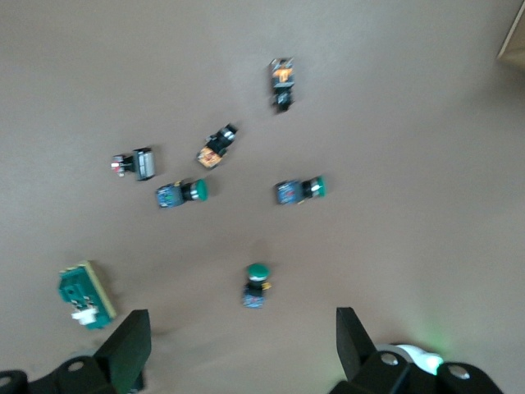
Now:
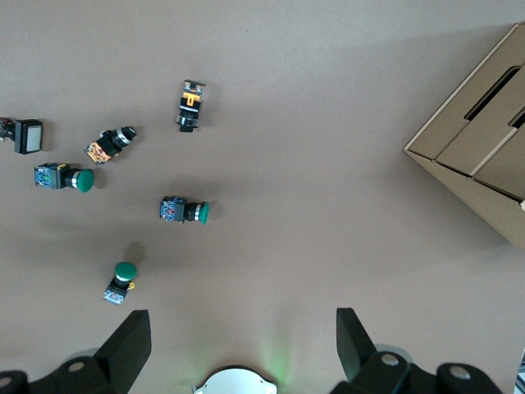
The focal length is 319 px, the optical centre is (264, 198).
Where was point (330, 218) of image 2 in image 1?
[443, 153]
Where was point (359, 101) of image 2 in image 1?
[438, 24]
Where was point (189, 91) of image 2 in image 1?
[280, 68]
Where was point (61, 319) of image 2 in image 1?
[207, 342]
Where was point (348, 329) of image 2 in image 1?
on the gripper
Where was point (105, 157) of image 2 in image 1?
[215, 159]
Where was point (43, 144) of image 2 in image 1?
[157, 167]
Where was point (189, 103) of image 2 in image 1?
[284, 79]
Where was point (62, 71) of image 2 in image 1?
[159, 93]
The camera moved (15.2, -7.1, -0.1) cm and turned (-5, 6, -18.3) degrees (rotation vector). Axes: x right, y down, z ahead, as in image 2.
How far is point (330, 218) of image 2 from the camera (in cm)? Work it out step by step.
Match in image 1: (443, 153)
Lens distortion: small
With the camera's turn undone = (443, 153) rotated by (5, -6, 18.3) degrees = (412, 179)
Parallax in x = 412 - 330 = 82 px
Pixels from centre = 412 - 264 = 148 px
Depth = (focal length × move right - pixels from centre × move ahead) / parallax = (319 × 15.2 - 148 × (-0.1)) / 82 = (4848.8 - (-14.8)) / 82 = 4863.6 / 82 = 59.3 cm
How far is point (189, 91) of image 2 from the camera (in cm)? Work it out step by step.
Match in image 1: (280, 68)
Lens distortion: small
With the camera's turn undone = (280, 68) rotated by (5, -6, 18.3) degrees = (293, 43)
Parallax in x = 293 - 189 = 104 px
Pixels from centre = 293 - 264 = 29 px
Depth = (focal length × move right - pixels from centre × move ahead) / parallax = (319 × 15.2 - 29 × (-0.1)) / 104 = (4848.8 - (-2.9)) / 104 = 4851.7 / 104 = 46.7 cm
